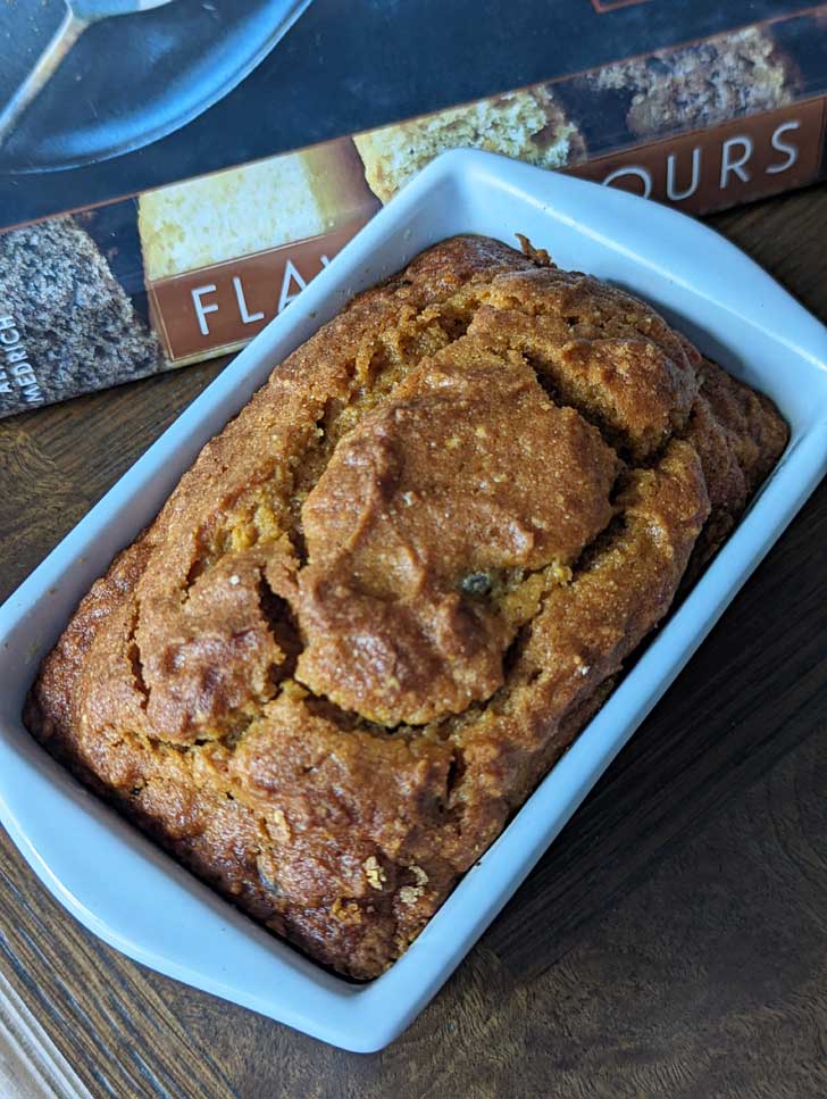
> what is distance of the browned crust to the camera
Approximately 33.5 cm
> Depth reading at pixel (402, 577)?
Approximately 33.5 cm
> Estimate depth: pixel (219, 167).
Approximately 42.1 cm
> how far away is pixel (307, 222) from the camera in this shot
Approximately 43.3 cm
> how far away is pixel (394, 489) from the camera in this shot
Approximately 33.9 cm
